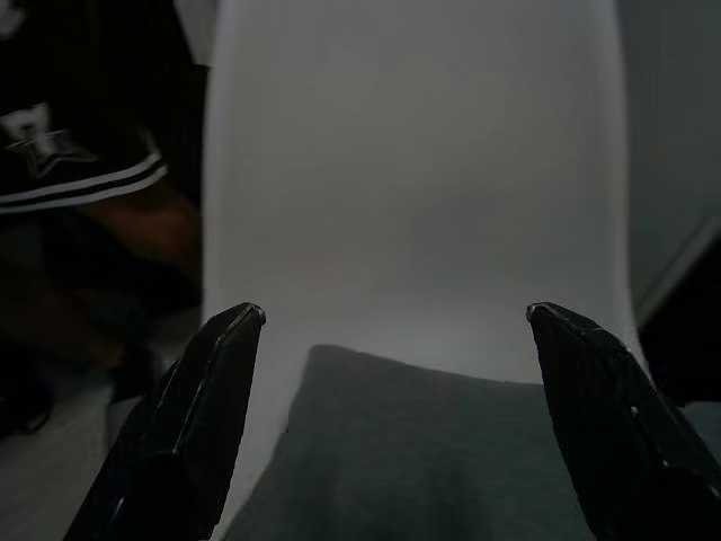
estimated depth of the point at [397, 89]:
40 centimeters
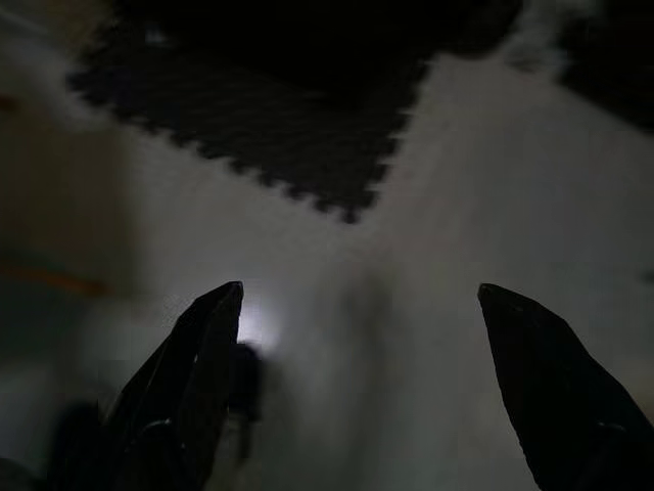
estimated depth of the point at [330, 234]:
72 centimeters
